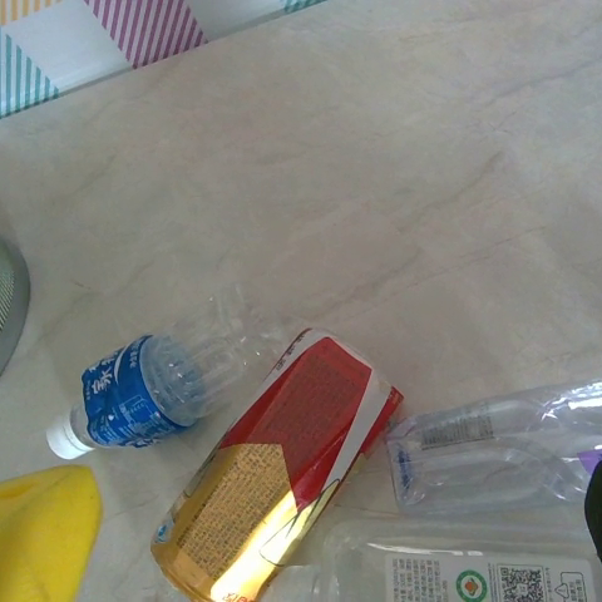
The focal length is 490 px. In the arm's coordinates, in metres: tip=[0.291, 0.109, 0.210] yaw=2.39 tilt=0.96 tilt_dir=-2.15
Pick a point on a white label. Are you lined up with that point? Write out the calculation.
White label: pixel (418, 577)
Where the gripper would land if lowered vertically: (425, 529)
Offset right in the picture: about -0.005 m
Offset up in the picture: about -0.020 m
Picture right, in the arm's axes = (cos(yaw), sin(yaw)) = (cos(2.39), sin(2.39)) = (-0.731, 0.683)
Picture up, in the arm's axes = (-sin(yaw), cos(yaw)) = (-0.683, -0.731)
Move = offset right * picture right + offset up * picture up = -0.005 * (-0.731, 0.683) + (-0.020) * (-0.683, -0.731) = (0.017, 0.011) m
Goal = tip + move = (0.291, 0.109) + (0.017, 0.011) = (0.308, 0.120) m
Distance to move = sqrt(0.017^2 + 0.011^2) = 0.02025 m
Lined up (within 0.02 m)? 0.02025 >= 0.02, so no
